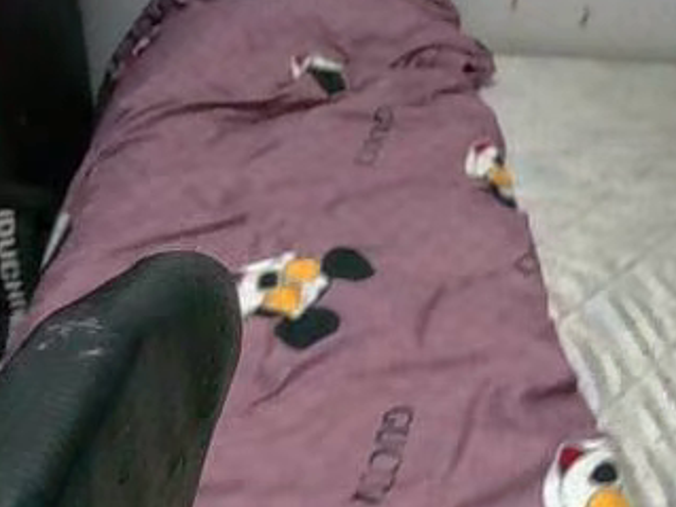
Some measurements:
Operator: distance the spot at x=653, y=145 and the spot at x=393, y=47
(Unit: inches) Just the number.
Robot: 14.3
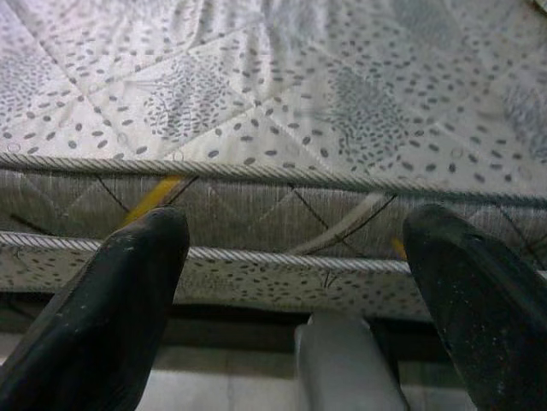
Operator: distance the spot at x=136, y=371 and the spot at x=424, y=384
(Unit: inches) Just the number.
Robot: 23.8
